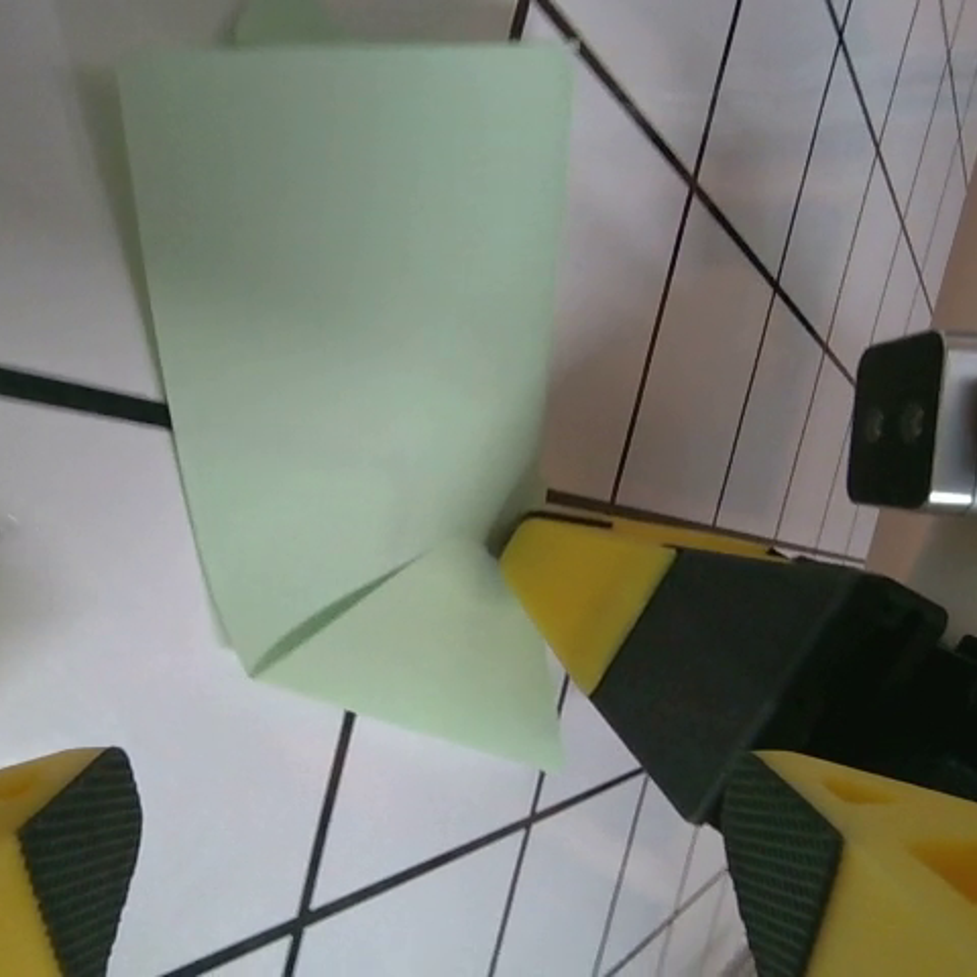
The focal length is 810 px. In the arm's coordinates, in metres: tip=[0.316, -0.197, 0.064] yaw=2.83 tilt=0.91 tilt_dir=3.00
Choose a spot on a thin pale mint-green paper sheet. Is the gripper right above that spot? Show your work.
Thin pale mint-green paper sheet: at (349, 204)
Where the gripper would land: (153, 641)
Error right in the picture: about 0.045 m
Error up in the picture: about 0.065 m
Picture right, in the arm's axes = (cos(yaw), sin(yaw)) = (cos(2.83), sin(2.83)) = (-0.952, 0.307)
Picture up, in the arm's axes = (-sin(yaw), cos(yaw)) = (-0.307, -0.952)
Move = error right * picture right + error up * picture up = 0.045 * (-0.952, 0.307) + 0.065 * (-0.307, -0.952) = (-0.063, -0.048) m
Target = tip + move = (0.316, -0.197) + (-0.063, -0.048) = (0.253, -0.245) m
Distance to move = sqrt((-0.063)^2 + (-0.048)^2) = 0.079 m
Lined up (within 0.02 m)? 0.079 >= 0.02, so no
